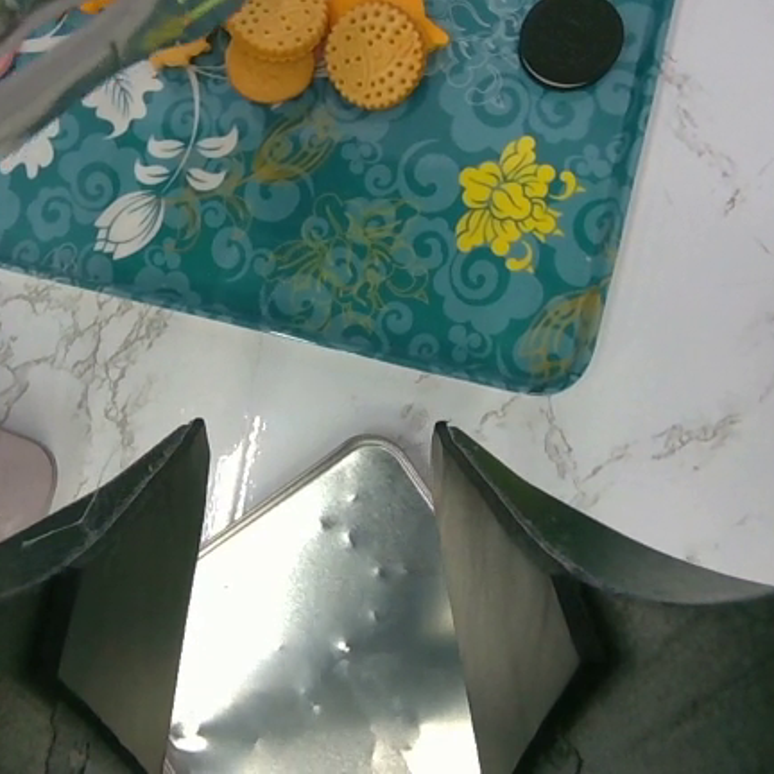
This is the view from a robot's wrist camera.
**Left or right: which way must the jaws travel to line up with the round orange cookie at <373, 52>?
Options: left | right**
right

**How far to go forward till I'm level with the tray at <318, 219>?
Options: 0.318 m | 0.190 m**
0.190 m

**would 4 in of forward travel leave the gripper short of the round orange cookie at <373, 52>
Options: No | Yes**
Yes

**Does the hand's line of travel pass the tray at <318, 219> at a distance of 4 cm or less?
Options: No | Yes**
No

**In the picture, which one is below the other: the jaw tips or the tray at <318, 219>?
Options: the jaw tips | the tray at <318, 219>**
the jaw tips

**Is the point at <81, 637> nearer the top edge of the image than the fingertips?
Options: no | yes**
no

